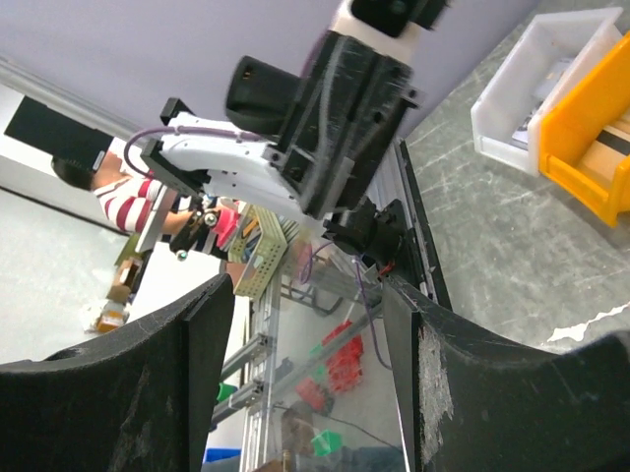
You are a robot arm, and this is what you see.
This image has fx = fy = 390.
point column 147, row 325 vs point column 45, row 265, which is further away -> point column 45, row 265
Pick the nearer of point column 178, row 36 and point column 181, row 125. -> point column 181, row 125
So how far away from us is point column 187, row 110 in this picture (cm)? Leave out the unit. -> 50.0
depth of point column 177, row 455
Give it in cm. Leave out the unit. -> 9.4
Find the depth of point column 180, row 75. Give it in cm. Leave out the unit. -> 74.6
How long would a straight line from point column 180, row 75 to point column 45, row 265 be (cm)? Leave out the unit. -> 274.9
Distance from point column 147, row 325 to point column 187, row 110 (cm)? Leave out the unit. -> 46.9
